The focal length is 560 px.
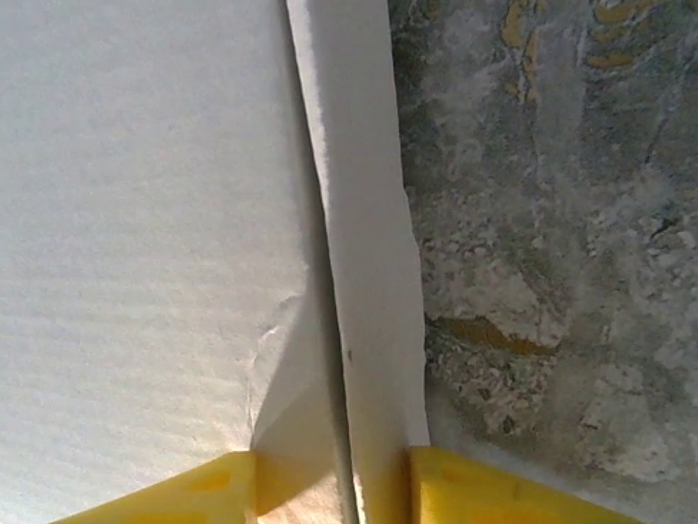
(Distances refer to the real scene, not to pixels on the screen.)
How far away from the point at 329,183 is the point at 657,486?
0.07 meters

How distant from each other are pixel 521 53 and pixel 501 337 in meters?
0.05

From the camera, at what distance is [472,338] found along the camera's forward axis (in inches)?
3.89

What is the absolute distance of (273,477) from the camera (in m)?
0.10

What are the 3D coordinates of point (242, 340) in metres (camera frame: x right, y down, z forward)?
(-0.018, 0.013, 0.093)

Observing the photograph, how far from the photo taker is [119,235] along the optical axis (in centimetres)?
10.0

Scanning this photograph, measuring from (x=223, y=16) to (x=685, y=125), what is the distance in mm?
65

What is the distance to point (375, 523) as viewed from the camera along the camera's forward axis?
9.1cm

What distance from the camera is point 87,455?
127 millimetres

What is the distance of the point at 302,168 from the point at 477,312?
4.0 centimetres

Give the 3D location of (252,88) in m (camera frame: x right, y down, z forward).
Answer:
(-0.014, -0.025, 0.079)

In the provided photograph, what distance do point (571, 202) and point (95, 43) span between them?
81 mm

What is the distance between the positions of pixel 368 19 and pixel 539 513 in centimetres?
7.4

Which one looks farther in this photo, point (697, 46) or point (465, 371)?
point (465, 371)

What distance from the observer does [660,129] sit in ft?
0.26

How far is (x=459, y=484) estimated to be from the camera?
7.7 cm

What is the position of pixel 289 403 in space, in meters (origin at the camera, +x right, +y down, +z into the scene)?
(-0.010, 0.023, 0.091)

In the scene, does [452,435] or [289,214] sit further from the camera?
[452,435]

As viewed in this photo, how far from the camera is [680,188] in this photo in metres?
0.08

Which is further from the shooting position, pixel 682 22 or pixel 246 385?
pixel 246 385

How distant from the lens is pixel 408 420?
98mm
